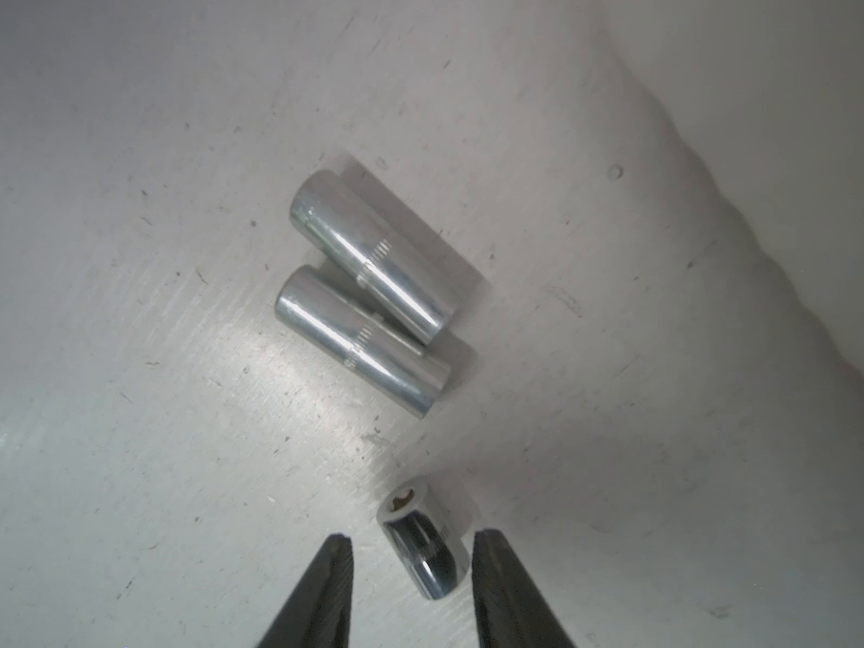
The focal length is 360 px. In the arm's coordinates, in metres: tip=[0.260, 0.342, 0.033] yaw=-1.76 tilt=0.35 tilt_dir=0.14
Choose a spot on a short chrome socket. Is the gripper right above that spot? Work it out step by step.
Short chrome socket: at (426, 547)
Where the gripper would land: (400, 519)
Gap right in the image ≈ 0.007 m
Gap up in the image ≈ -0.007 m
Image right, in the arm's axes = (cos(yaw), sin(yaw)) = (cos(-1.76), sin(-1.76)) = (-0.188, -0.982)
Image up, in the arm's axes = (-sin(yaw), cos(yaw)) = (0.982, -0.188)
Move = gap right × image right + gap up × image up = 0.007 × (-0.188, -0.982) + (-0.007) × (0.982, -0.188) = (-0.008, -0.006) m
Target = tip + move = (0.260, 0.342) + (-0.008, -0.006) = (0.252, 0.336) m
Distance to move = √((-0.008)² + (-0.006)²) = 0.010 m
Lined up (within 0.02 m)? 0.010 < 0.02, so yes
